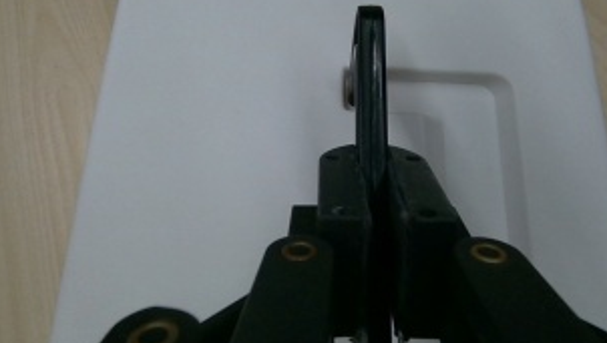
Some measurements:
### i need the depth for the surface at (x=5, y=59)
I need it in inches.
9.7 in

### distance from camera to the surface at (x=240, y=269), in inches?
4.4 in

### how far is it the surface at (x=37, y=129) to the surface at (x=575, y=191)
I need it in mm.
246 mm

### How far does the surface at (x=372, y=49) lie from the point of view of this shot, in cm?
9.3 cm

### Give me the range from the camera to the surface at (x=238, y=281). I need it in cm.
10.9 cm

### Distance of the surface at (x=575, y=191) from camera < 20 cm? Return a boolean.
true

